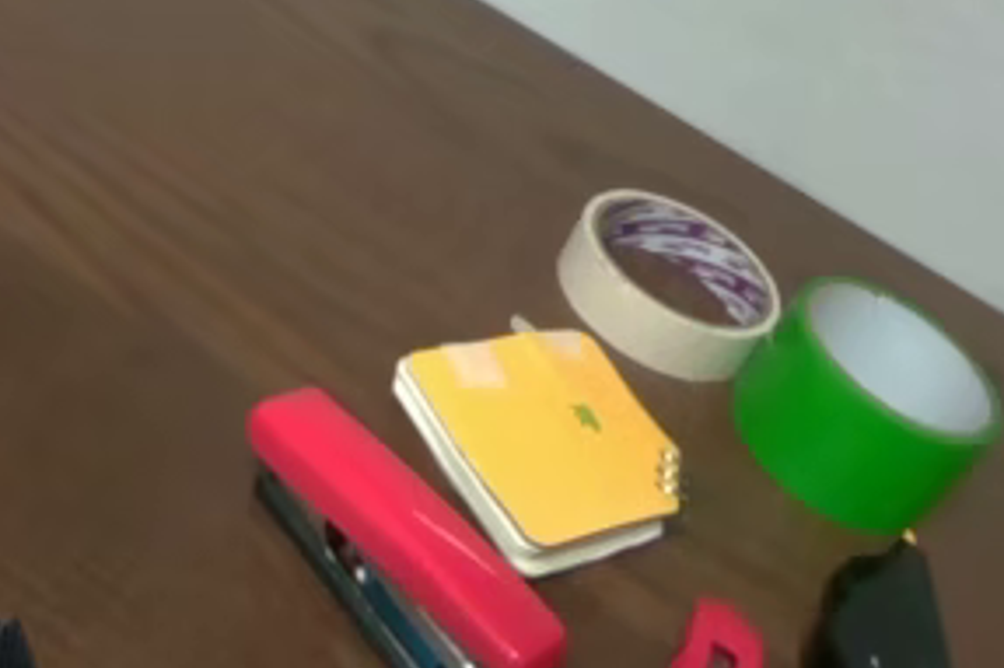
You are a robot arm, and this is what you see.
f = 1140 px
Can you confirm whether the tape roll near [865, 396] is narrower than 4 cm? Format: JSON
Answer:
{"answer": false}
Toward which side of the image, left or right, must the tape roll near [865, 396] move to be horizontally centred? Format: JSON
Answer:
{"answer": "left"}
